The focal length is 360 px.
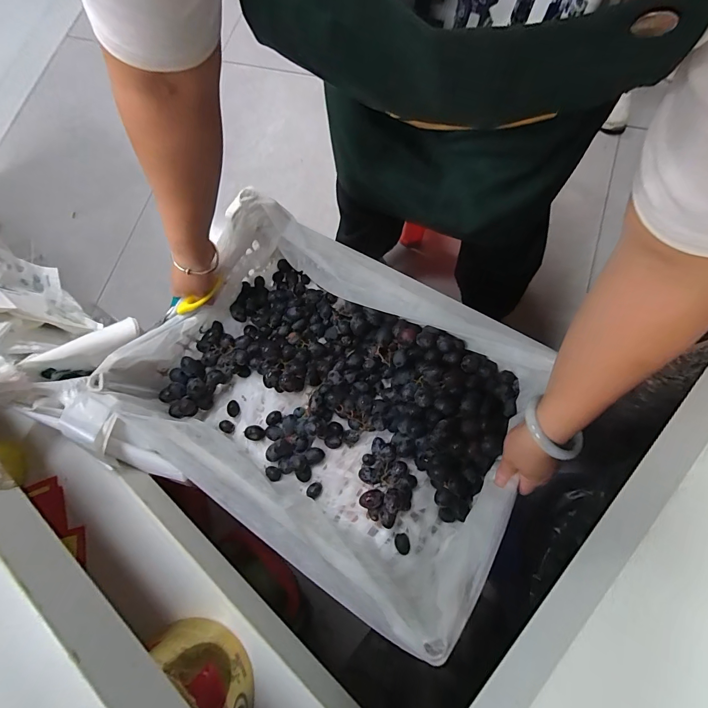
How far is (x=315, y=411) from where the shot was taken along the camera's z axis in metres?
0.544

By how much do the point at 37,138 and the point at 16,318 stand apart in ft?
4.368

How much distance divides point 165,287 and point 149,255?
0.409 feet

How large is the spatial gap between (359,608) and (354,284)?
1.283 feet

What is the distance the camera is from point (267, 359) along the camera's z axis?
57.4 centimetres

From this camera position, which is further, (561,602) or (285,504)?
(285,504)

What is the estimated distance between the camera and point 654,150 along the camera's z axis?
0.210 metres

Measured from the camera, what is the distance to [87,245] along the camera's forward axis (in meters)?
1.238

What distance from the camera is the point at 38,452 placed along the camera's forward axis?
471 millimetres

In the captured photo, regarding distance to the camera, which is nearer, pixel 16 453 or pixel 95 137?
pixel 16 453

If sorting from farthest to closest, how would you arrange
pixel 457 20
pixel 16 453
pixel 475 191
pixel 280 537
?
pixel 475 191 → pixel 16 453 → pixel 280 537 → pixel 457 20

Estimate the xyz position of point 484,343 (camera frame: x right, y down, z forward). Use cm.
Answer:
(17.7, -1.4, 49.3)

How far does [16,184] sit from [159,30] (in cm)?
152.3

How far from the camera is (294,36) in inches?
8.78

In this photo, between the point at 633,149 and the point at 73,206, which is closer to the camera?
the point at 633,149

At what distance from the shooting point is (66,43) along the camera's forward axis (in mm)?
1412

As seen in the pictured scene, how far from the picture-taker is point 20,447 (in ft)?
1.531

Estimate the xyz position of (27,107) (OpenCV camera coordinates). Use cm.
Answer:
(-123.9, -93.5, 137.8)

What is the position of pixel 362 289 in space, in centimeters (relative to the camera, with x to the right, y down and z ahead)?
(1.2, -9.1, 51.0)

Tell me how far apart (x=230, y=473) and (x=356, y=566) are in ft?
0.633

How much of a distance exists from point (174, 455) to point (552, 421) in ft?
1.458

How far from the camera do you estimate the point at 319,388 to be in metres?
0.581

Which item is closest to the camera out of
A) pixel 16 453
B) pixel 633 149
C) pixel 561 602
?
pixel 561 602
